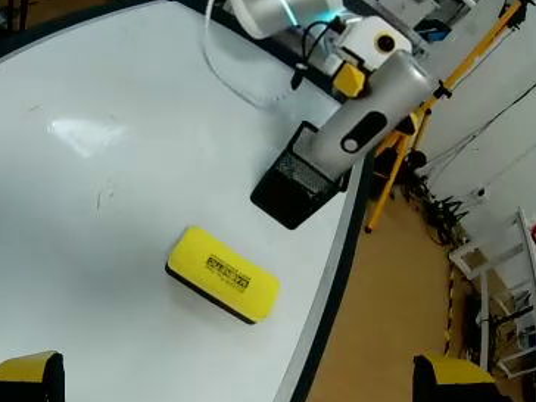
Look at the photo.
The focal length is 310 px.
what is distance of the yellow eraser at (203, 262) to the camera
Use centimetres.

29.5

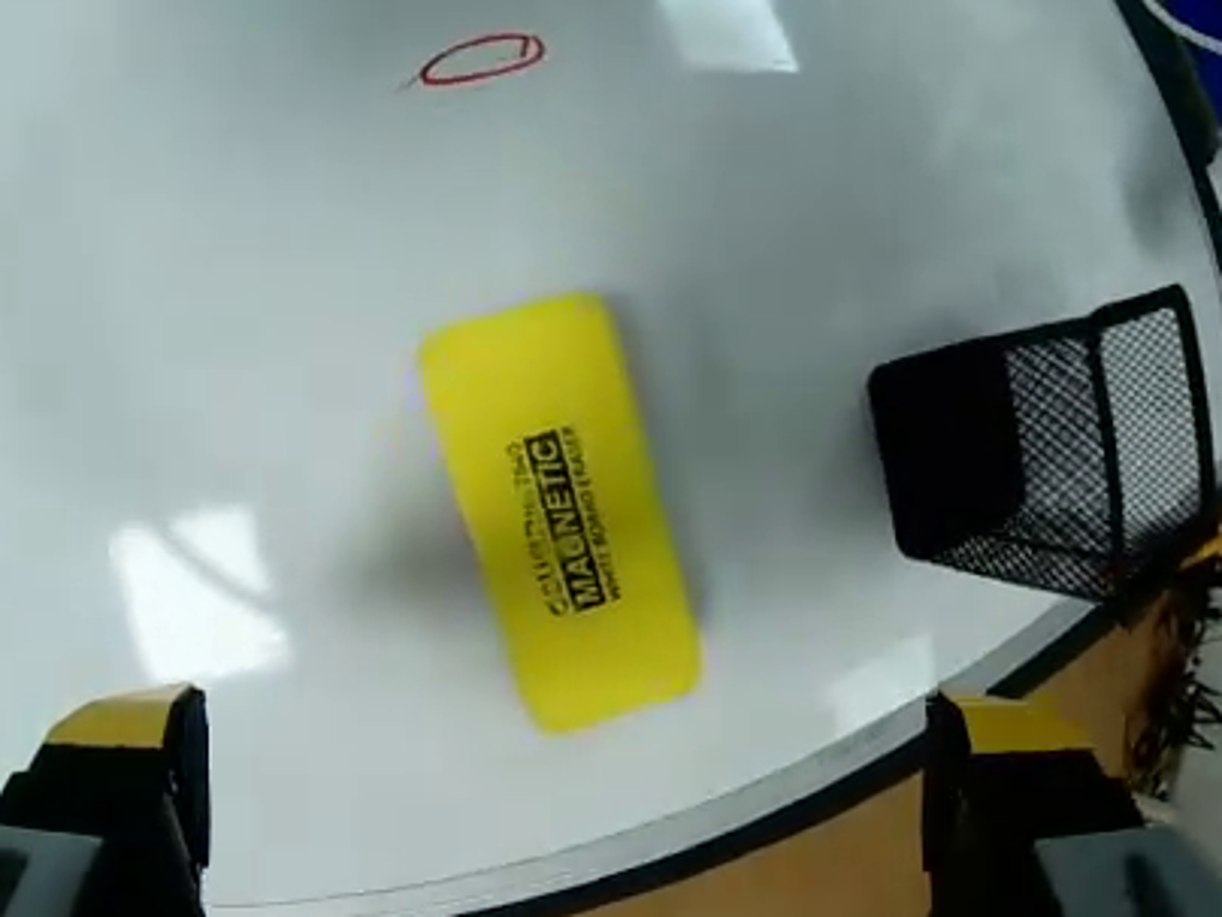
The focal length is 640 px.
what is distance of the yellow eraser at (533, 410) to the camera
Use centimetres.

15.8

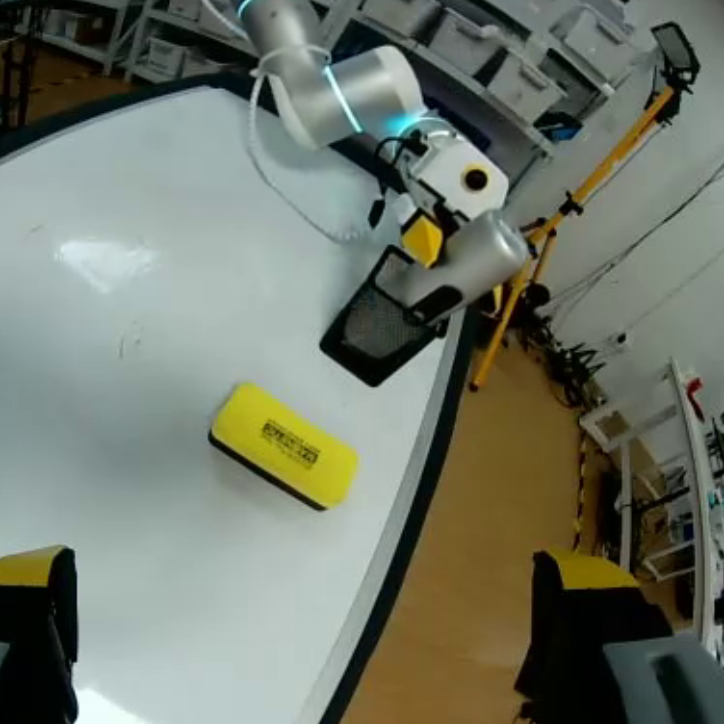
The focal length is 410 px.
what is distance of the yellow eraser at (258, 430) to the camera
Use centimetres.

29.5

